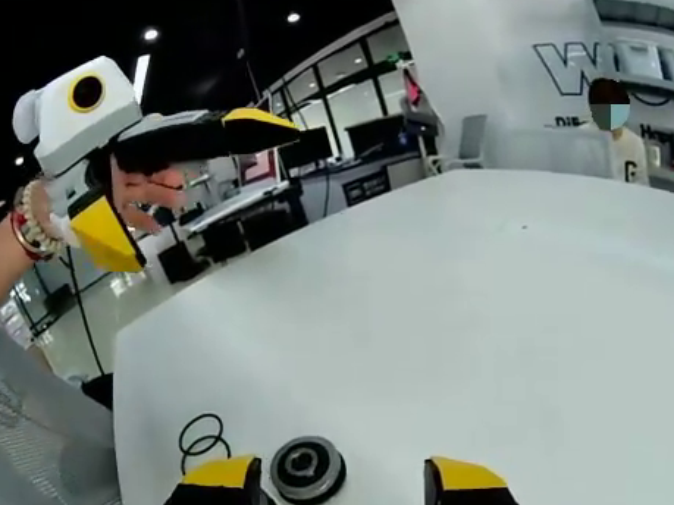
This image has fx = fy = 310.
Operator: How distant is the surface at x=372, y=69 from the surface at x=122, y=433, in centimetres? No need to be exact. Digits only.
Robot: 407
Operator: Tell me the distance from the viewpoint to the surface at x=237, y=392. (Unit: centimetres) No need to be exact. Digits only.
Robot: 24
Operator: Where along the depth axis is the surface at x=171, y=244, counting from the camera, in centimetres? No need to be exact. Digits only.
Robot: 348
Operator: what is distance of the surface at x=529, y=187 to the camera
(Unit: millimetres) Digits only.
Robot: 666
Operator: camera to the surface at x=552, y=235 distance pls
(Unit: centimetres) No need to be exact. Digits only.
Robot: 38
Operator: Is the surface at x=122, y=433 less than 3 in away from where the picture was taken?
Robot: no
